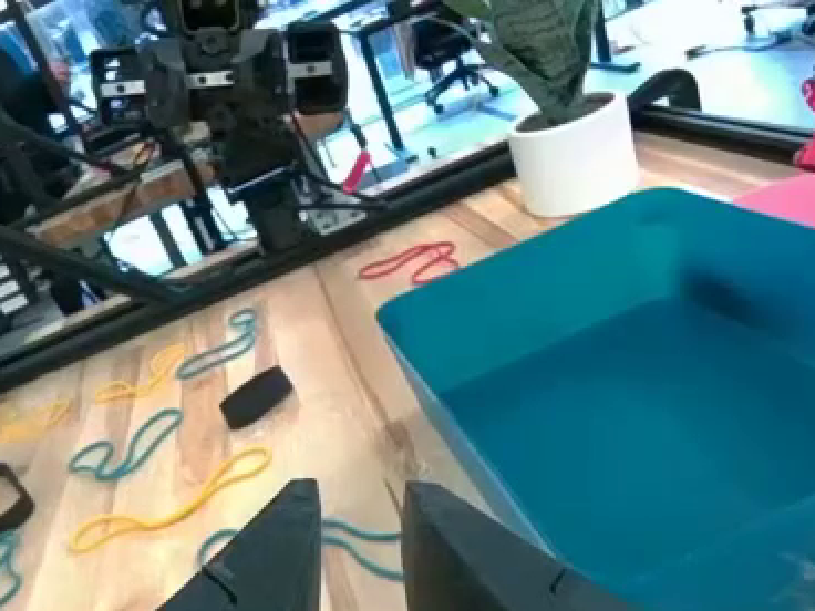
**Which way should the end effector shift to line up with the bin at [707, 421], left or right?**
right

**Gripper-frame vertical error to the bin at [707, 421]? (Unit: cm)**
7.2 down

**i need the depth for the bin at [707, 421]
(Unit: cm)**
33.5

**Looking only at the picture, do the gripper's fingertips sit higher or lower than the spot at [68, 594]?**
higher

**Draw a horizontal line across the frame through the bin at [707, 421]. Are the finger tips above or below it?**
below

